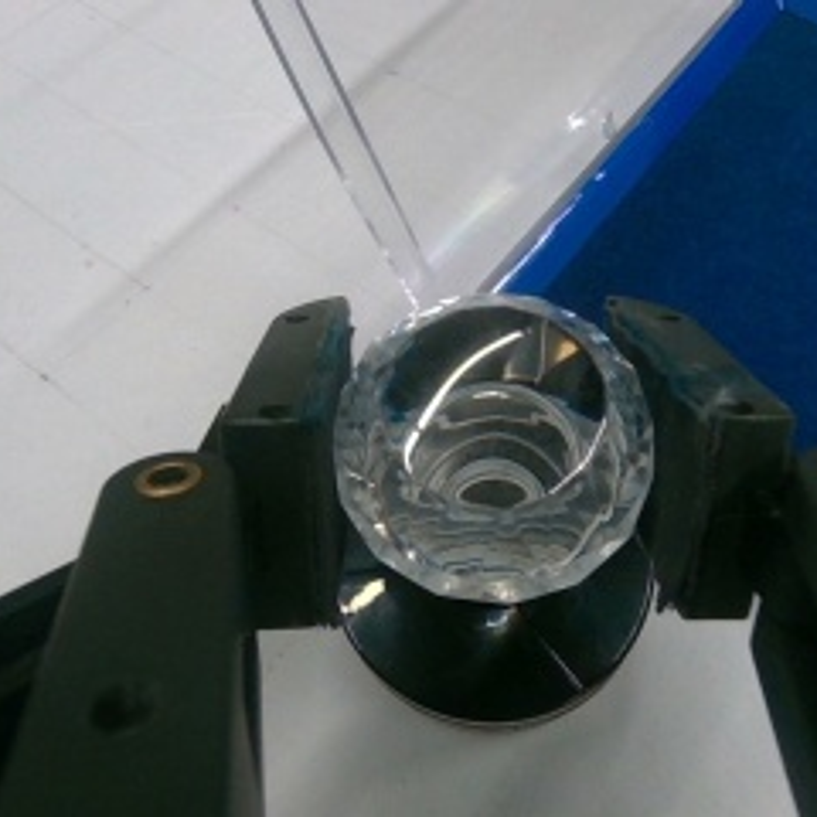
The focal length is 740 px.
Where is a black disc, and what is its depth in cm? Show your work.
Position in the image: (495, 665)
Opposite edges: (348, 632), (637, 635)
Span in pixels = √((637 − 348)² + (635 − 632)²) = 289 px
True span ≈ 4.0 cm
Depth = focal length × true span ÷ span in pixels = 740 × 4.0 ÷ 289 = 10.2 cm
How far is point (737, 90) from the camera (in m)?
0.172
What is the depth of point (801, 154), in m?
0.163
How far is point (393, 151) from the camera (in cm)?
18.9
